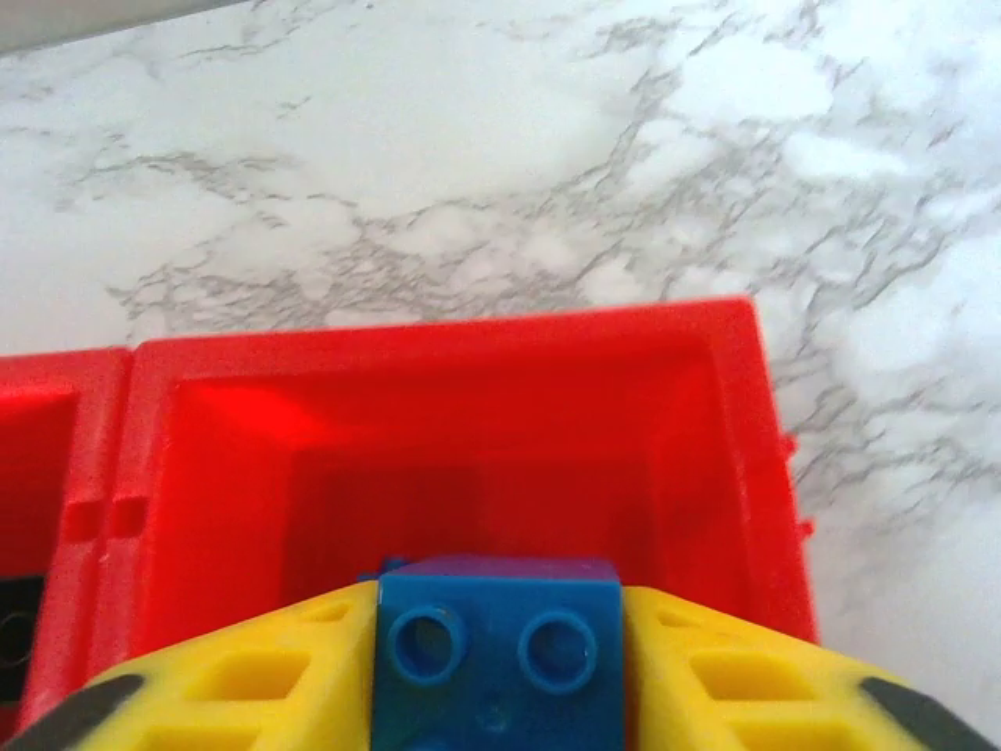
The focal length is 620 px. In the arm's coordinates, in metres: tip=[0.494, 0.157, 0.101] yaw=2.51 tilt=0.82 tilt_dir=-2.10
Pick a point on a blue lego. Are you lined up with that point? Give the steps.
Blue lego: pixel (498, 648)
Spot straight below the gripper: (504, 618)
Gap right in the picture ≈ 0.002 m
Gap up in the picture ≈ -0.004 m
Picture right, in the arm's axes = (cos(yaw), sin(yaw)) = (cos(2.51), sin(2.51)) = (-0.807, 0.590)
Picture up, in the arm's axes = (-sin(yaw), cos(yaw)) = (-0.590, -0.807)
Move = gap right * picture right + gap up * picture up = 0.002 * (-0.807, 0.590) + (-0.004) * (-0.590, -0.807) = (0.001, 0.004) m
New position = tip + move = (0.494, 0.157) + (0.001, 0.004) = (0.495, 0.161) m
Length of the move = sqrt(0.001^2 + 0.004^2) = 0.004 m
Lined up (within 0.02 m)? 0.004 < 0.02, so yes
